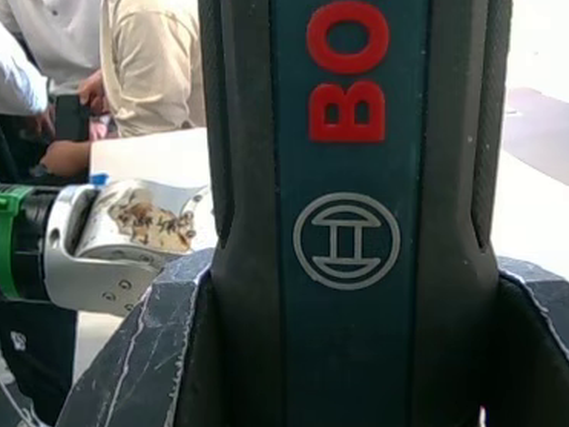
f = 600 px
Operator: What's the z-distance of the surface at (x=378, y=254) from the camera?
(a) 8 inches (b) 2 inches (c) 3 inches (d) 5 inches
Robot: c
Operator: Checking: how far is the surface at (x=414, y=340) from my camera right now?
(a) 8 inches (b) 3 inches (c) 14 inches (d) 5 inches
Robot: b
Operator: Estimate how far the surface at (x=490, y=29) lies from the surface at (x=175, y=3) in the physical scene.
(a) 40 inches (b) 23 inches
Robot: a
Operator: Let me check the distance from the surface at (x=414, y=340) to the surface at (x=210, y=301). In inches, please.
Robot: 1 inch
